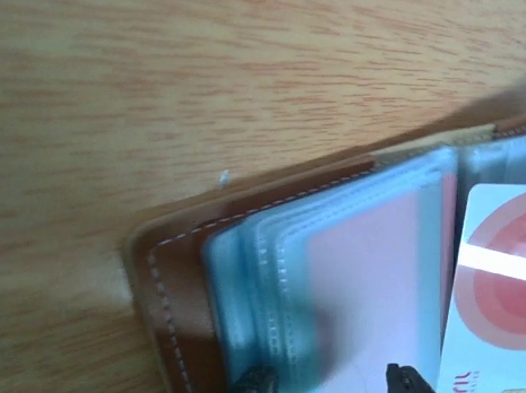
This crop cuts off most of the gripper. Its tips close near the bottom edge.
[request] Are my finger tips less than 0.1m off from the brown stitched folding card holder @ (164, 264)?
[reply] yes
